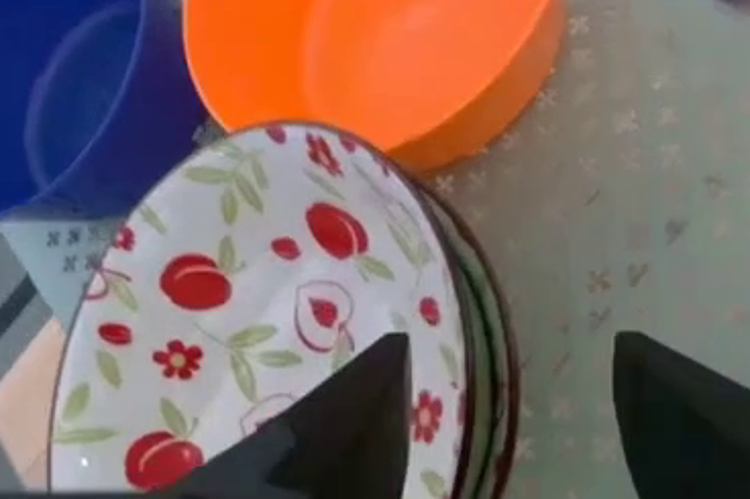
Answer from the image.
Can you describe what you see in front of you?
I see a stack of plates, the top one white with a pattern of red fruit, flowers and green leaves. Next to it are an orange container and a blue one, all on a pale green patterned surface. The dark fingers of my gripper show at the bottom of the view.
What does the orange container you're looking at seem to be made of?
It looks like it's made of plastic.
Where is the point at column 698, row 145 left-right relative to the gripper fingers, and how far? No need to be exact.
0.06 meters to the right
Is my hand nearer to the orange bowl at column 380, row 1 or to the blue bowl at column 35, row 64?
the orange bowl
